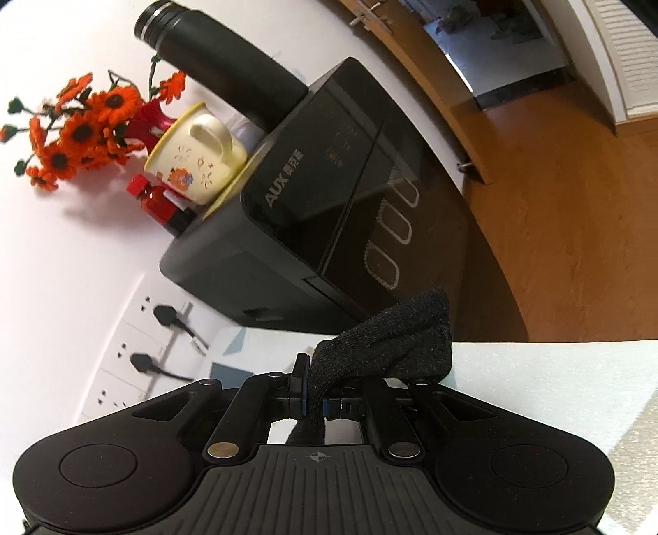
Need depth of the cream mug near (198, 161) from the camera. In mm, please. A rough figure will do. 292
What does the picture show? A tilted view of a black gripper in front of a black AUX appliance on a table, with a mug, a black bottle, a small red bottle and orange flowers by a white wall.
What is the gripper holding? It is holding a dark grey or black cloth.
